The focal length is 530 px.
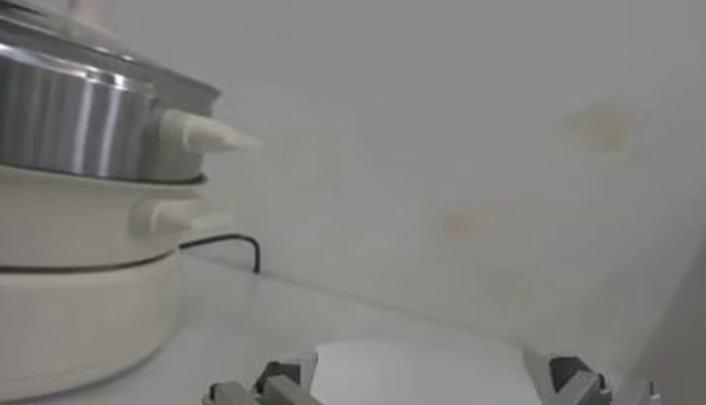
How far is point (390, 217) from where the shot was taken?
719 millimetres

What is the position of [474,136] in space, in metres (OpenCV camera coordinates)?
(0.163, -0.087, 0.697)

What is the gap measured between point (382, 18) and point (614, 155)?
0.358m

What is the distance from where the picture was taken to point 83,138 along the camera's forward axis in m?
0.314

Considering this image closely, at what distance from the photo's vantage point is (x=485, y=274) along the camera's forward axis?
27.79 inches

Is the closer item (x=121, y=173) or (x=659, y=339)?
(x=121, y=173)

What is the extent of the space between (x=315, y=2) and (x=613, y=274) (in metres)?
0.540

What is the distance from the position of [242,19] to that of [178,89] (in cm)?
39.1

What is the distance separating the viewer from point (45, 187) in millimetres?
304

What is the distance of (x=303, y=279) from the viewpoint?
29.08 inches

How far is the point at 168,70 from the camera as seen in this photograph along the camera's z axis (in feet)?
1.195

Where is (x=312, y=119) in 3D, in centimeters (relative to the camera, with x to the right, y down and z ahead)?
(-5.2, -11.1, 72.4)

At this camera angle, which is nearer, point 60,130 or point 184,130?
point 60,130

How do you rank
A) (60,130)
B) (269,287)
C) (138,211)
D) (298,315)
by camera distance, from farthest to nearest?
(269,287)
(298,315)
(138,211)
(60,130)

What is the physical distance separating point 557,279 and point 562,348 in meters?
0.099

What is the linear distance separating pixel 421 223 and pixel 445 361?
231 millimetres

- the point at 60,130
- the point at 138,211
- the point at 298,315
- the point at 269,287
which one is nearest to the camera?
the point at 60,130

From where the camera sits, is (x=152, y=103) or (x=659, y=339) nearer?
(x=152, y=103)

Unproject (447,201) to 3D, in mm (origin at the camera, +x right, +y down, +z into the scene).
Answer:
(129, -1, 707)

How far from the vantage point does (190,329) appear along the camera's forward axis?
0.505 meters

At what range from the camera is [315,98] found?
72.1cm

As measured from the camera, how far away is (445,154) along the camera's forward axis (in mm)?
704

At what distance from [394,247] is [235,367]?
32.8cm
